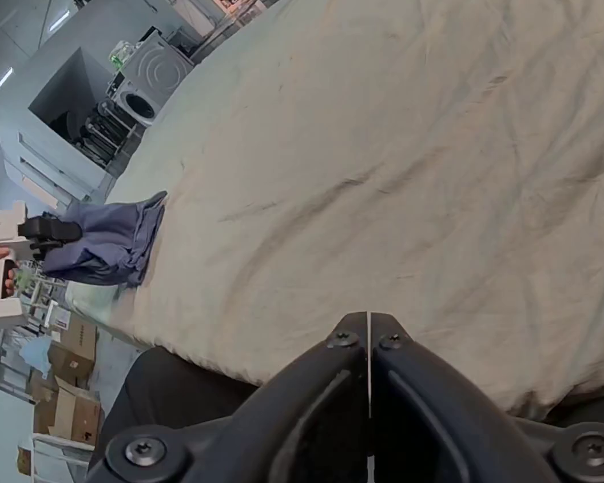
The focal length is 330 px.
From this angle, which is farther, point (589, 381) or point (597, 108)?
point (597, 108)

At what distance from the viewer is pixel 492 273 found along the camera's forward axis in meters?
0.148

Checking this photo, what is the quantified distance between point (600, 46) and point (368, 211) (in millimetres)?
219

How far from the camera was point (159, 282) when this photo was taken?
1.400 ft

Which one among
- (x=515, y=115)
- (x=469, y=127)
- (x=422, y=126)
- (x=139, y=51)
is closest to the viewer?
(x=515, y=115)

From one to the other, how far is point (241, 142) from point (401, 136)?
27.1 centimetres

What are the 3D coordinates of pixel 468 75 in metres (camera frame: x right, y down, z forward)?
(0.132, -0.132, 0.213)

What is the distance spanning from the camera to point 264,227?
306 mm

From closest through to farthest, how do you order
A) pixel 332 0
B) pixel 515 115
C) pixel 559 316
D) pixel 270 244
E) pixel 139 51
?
pixel 559 316, pixel 515 115, pixel 270 244, pixel 332 0, pixel 139 51

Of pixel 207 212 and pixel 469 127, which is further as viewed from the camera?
pixel 207 212

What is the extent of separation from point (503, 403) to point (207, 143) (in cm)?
56.0

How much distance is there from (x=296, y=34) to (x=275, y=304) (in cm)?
53.6

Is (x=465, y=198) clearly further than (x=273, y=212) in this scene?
No

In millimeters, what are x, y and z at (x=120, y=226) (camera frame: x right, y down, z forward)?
(-335, -14, 548)

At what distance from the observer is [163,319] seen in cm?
37.4

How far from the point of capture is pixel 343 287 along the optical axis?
21.4 cm

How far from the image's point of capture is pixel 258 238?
305 millimetres

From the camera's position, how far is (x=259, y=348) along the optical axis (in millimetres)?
245

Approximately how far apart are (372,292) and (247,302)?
0.398 ft

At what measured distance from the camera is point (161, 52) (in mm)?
2528

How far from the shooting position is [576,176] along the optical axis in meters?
0.128

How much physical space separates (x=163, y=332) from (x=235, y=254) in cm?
14.5

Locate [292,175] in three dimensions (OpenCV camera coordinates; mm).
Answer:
(-10, -64, 315)
